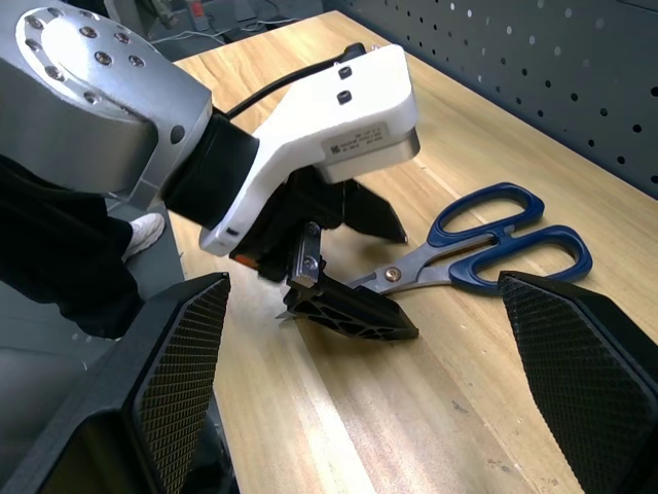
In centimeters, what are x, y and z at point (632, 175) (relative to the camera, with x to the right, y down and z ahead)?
(20.4, -4.8, 26.5)

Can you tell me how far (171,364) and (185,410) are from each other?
11 millimetres

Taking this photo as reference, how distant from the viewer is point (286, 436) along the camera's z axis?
0.193m

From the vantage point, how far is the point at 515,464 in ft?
0.563

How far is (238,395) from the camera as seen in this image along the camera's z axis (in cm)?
21.0

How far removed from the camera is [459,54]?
0.381m

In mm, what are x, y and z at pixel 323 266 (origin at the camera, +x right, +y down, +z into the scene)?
(-1, 9, 205)

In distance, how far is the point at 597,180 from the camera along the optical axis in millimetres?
269

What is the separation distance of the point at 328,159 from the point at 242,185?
0.124 ft

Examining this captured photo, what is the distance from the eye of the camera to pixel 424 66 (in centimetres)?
40.2

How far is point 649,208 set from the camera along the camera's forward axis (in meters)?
0.248

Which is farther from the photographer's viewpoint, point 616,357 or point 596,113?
point 596,113

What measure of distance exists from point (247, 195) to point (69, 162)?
0.205 feet

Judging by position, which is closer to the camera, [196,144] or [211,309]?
[211,309]

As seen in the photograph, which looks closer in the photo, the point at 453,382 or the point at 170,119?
the point at 170,119

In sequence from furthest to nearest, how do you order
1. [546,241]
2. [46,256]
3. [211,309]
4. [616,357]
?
1. [46,256]
2. [546,241]
3. [211,309]
4. [616,357]

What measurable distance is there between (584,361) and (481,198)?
0.215 metres

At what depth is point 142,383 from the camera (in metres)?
0.062

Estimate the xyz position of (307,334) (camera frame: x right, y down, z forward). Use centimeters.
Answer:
(-0.9, 4.9, 22.7)

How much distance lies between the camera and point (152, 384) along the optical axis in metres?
0.063

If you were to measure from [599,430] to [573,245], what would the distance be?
194mm

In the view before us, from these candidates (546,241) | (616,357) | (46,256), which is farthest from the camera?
(46,256)

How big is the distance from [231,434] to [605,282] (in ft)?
0.700
